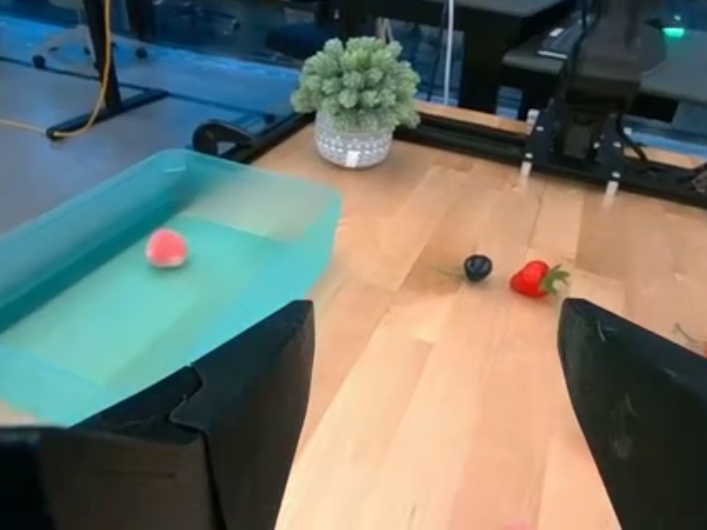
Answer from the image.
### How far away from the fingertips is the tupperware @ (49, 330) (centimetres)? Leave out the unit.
38.0

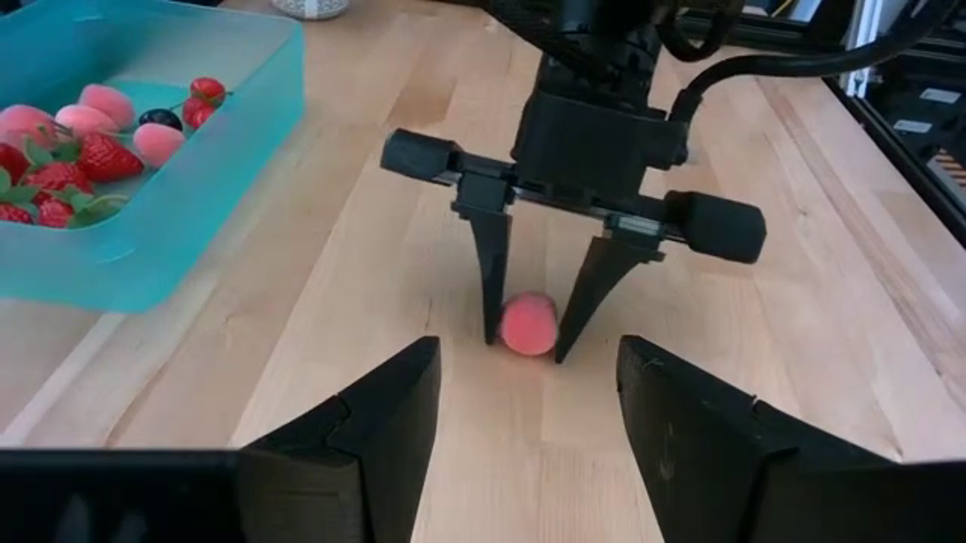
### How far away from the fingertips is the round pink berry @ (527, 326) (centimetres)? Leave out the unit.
14.7

